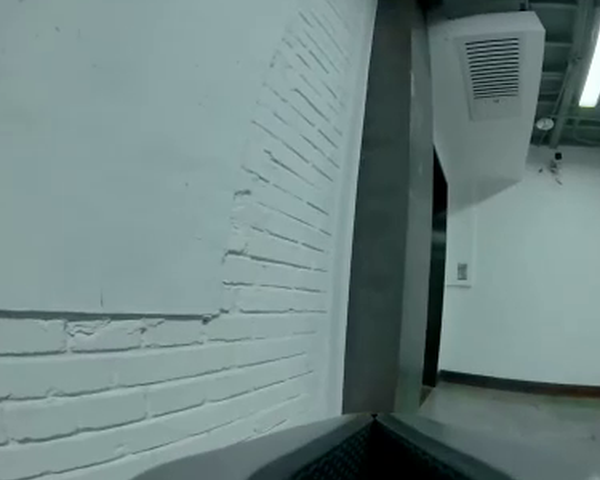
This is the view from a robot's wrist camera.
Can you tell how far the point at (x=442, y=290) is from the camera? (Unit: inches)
95.4
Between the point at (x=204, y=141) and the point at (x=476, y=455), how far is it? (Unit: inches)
22.6
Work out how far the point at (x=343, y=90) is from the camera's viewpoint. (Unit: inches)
35.3
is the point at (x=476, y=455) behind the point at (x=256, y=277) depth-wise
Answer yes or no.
No
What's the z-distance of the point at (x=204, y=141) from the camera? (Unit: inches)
19.3
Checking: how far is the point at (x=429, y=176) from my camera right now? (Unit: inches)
39.0
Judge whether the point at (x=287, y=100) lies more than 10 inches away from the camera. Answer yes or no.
Yes
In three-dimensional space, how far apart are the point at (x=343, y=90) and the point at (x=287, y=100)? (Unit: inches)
13.9
